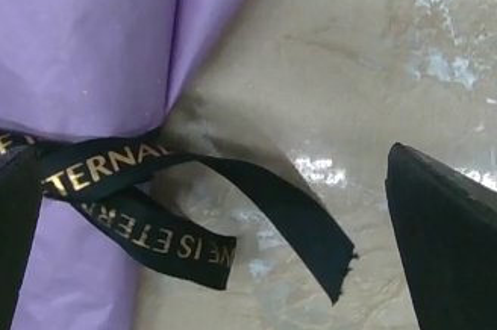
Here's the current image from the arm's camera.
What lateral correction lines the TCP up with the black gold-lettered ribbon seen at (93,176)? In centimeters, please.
4.8 centimeters left, approximately.
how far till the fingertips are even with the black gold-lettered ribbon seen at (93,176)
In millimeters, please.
Something like 43 millimeters.
